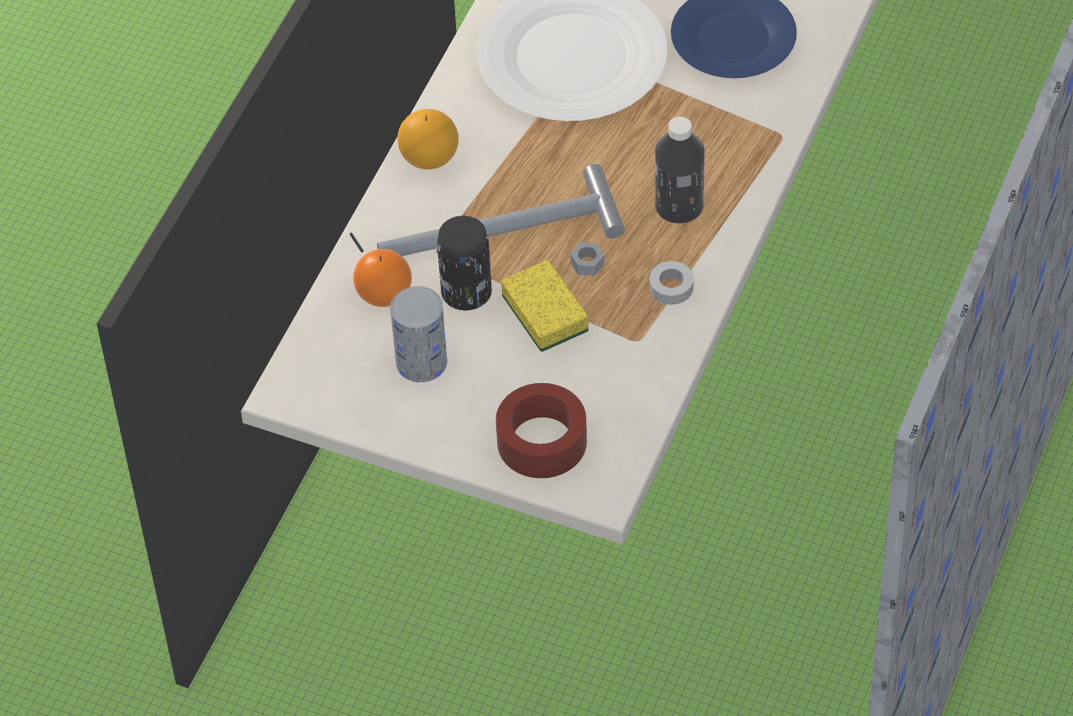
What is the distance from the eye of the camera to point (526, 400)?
4.105 meters

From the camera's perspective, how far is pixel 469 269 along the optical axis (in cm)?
417.7

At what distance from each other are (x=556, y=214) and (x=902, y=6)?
4.793ft

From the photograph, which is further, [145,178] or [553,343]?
[145,178]

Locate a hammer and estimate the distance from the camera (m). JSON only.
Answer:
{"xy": [533, 216], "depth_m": 4.312}

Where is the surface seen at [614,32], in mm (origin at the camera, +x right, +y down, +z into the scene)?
(108, -452, 4535)

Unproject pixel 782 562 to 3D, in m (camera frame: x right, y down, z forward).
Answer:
(0.369, 0.306, 4.899)

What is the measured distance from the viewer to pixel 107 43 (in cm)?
558.6

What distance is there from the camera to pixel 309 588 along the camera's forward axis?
4.896 meters

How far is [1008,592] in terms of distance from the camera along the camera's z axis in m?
4.855

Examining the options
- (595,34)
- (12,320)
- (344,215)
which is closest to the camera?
(595,34)

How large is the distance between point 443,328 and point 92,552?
104.4cm

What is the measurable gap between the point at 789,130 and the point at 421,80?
784 mm

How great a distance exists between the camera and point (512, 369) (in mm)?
4189

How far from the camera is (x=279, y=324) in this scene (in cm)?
471.1

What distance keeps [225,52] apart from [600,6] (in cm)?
118.1

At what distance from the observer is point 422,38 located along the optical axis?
494.9cm

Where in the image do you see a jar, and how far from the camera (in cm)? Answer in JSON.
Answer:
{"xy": [464, 263], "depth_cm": 416.6}

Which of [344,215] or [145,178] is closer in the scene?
[344,215]
